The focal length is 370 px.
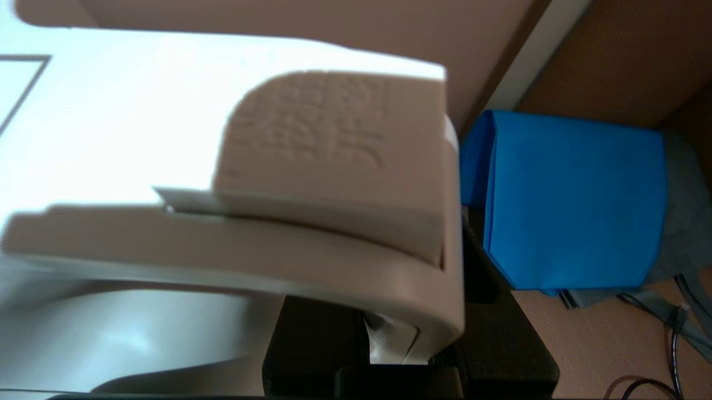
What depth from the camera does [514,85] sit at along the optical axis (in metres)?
0.539

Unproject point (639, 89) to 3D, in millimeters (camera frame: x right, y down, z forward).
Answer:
(411, -161, 522)

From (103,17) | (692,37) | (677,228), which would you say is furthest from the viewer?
(677,228)

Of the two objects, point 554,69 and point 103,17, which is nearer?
point 103,17

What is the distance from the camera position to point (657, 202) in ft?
1.791

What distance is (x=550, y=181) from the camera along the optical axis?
1.637ft

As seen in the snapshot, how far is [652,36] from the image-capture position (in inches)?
17.53

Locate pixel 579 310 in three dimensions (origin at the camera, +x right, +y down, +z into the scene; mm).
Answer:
(335, 166, 541)

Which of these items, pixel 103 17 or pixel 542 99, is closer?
pixel 103 17

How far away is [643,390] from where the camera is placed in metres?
0.491

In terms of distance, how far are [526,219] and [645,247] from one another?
213 mm

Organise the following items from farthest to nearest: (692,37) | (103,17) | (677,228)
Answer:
(677,228) → (692,37) → (103,17)

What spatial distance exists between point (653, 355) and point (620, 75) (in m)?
0.402

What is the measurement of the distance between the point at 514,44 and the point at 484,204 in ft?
0.749

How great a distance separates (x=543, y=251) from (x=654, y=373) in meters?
0.238

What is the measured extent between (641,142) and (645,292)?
0.228 metres

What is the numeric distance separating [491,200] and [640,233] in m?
0.259

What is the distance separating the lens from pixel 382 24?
1.424 feet

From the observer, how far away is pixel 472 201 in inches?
22.71

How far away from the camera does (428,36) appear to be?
0.465m

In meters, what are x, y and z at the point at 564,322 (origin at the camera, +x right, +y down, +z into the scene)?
(0.307, 0.181, 0.531)

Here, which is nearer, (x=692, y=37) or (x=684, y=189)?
(x=692, y=37)

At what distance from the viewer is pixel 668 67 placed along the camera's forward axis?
487 millimetres
